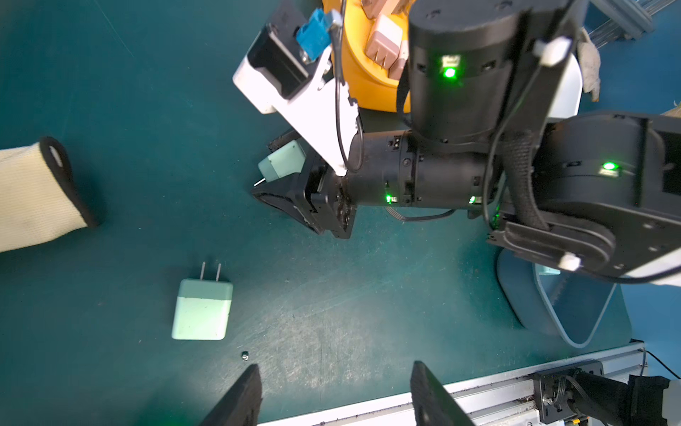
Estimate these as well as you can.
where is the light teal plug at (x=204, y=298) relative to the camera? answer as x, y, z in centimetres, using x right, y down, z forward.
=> (-11.1, 5.8, 20.0)
